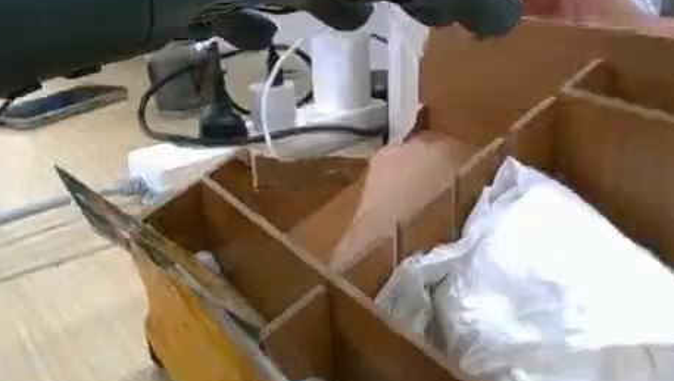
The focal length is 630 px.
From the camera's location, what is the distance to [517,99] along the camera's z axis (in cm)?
27.3

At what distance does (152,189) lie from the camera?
441mm

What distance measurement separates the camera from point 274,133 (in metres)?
0.478

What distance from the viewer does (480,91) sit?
288 millimetres

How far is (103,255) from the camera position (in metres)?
0.389

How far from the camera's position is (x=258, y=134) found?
480mm

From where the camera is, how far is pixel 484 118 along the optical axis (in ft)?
0.956
